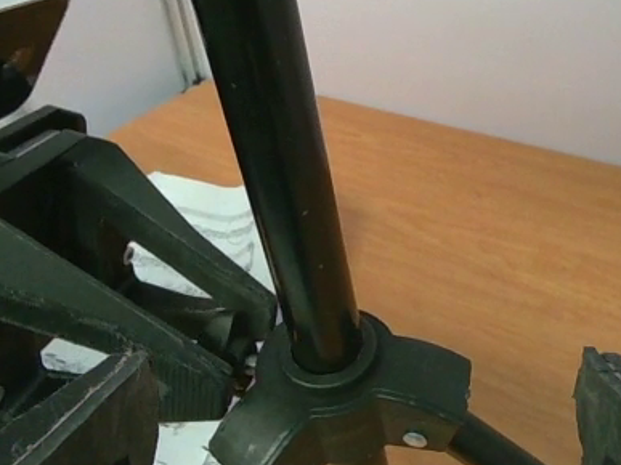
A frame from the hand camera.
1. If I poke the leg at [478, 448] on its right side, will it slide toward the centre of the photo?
yes
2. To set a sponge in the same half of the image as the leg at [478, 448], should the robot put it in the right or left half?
right
